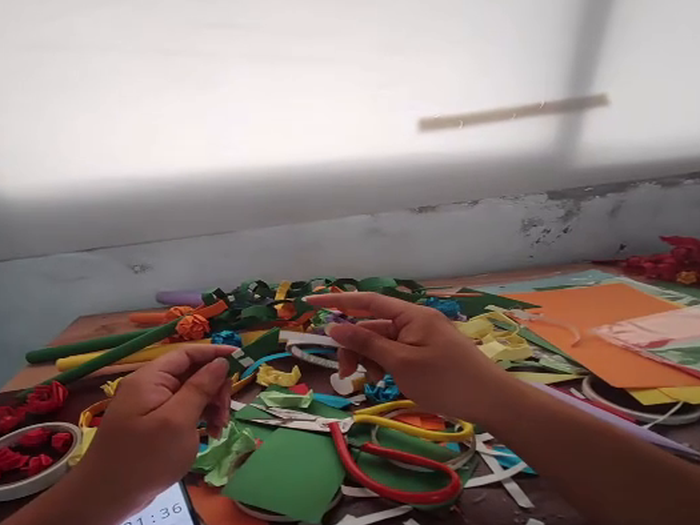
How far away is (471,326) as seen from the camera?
46.0 cm

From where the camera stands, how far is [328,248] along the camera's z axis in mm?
761

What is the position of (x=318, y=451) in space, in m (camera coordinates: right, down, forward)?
(-0.025, 0.198, 0.308)

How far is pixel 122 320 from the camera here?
62.3 centimetres

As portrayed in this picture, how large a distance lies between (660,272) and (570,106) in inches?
14.75

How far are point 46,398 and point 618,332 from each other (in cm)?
62.1

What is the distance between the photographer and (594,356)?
1.474ft

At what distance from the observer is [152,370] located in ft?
0.76

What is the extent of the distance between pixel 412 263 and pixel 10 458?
689mm

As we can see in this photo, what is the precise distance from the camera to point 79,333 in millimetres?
585

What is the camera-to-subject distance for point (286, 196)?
27.57 inches

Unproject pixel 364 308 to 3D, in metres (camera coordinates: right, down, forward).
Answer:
(0.009, 0.044, 0.292)

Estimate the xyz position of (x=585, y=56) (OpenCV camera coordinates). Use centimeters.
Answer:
(33.1, -38.4, 70.8)

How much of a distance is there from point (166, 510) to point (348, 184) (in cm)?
62.5

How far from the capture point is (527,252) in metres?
0.88

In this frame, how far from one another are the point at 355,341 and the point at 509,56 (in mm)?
644

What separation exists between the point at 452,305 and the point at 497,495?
0.879 ft

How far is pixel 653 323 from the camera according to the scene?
0.52m
